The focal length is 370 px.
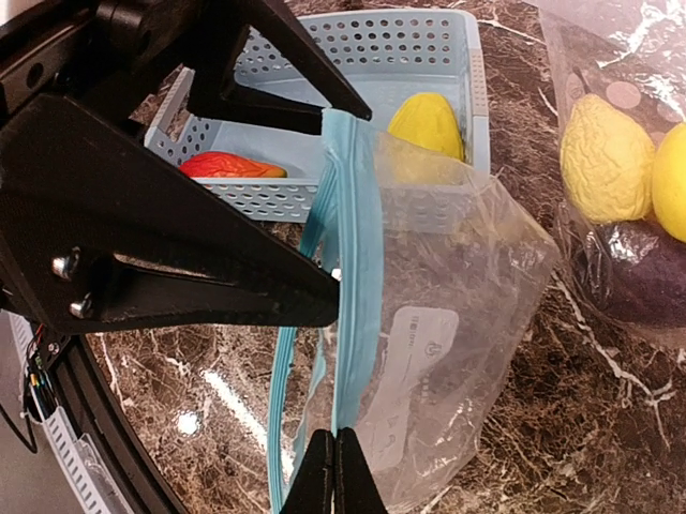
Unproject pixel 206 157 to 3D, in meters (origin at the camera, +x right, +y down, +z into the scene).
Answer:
(-0.116, -0.091, 0.315)

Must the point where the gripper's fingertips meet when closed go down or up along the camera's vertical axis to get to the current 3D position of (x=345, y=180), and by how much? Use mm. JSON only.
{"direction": "up", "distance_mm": 70}

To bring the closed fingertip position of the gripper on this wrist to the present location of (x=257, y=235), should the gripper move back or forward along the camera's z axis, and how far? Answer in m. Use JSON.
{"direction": "back", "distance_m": 0.023}

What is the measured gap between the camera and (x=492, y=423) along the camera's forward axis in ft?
0.748

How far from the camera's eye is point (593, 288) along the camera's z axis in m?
0.198

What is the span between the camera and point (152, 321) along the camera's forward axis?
8.4 centimetres

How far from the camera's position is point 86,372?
0.321m

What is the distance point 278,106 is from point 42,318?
11.2 centimetres

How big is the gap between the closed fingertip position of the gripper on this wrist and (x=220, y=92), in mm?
133

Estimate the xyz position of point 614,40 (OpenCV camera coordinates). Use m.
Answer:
(0.130, -0.100, 0.113)

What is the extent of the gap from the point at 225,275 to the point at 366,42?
0.350 meters

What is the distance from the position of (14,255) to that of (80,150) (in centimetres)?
2.5

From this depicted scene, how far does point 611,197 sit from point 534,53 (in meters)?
0.274

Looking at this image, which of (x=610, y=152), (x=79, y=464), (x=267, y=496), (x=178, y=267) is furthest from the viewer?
(x=79, y=464)

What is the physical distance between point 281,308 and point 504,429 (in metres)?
0.224

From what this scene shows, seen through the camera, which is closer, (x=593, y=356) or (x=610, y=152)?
(x=610, y=152)

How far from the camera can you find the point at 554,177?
284 millimetres

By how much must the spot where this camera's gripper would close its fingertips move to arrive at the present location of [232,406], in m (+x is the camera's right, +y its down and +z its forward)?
(-0.083, 0.070, 0.183)

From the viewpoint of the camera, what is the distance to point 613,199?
6.86 inches

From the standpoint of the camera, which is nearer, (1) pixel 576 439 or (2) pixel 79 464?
(1) pixel 576 439

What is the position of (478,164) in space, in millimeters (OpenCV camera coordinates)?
(91, -58, 213)

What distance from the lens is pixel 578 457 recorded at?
0.655 feet

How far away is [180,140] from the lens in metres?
0.341

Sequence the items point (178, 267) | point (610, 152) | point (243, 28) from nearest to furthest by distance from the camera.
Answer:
1. point (178, 267)
2. point (243, 28)
3. point (610, 152)

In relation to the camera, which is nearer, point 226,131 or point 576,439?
point 576,439

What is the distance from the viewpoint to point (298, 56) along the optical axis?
0.383 feet

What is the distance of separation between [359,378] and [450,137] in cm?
22.6
